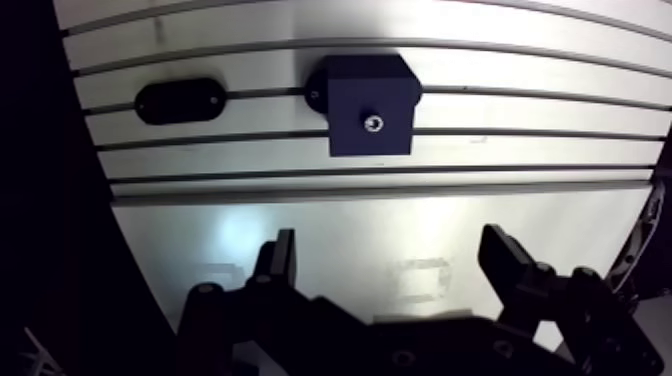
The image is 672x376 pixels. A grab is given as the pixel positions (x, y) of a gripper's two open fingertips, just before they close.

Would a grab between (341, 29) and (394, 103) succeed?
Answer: No

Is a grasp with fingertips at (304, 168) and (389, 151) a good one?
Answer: No

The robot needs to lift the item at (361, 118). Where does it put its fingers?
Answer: [[319, 109], [417, 107]]

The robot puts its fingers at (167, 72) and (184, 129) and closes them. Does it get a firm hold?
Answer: Yes

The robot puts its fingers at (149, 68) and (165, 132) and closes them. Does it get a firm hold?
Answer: Yes

